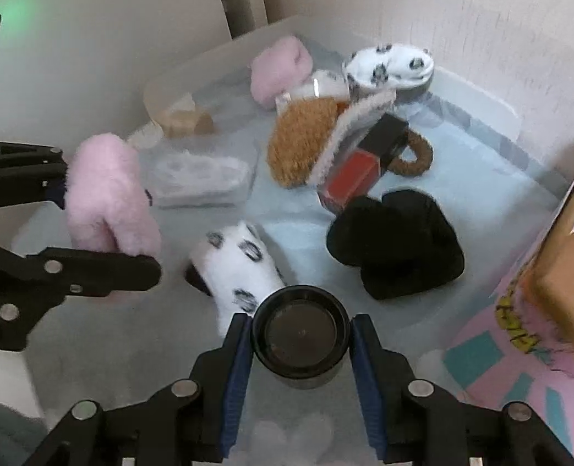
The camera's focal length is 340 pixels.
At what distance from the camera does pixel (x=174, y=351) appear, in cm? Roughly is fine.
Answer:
18 cm.
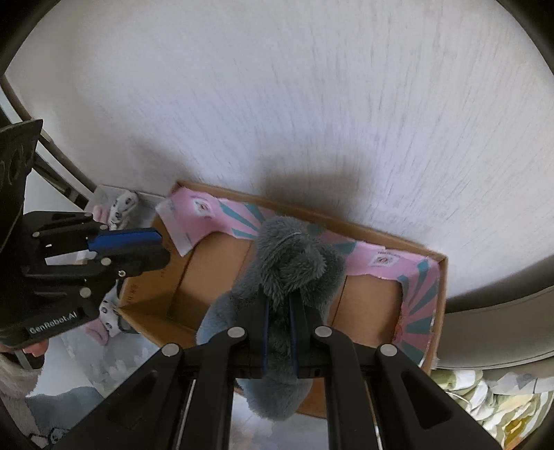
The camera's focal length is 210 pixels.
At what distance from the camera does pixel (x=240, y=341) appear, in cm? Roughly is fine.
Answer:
7 cm.
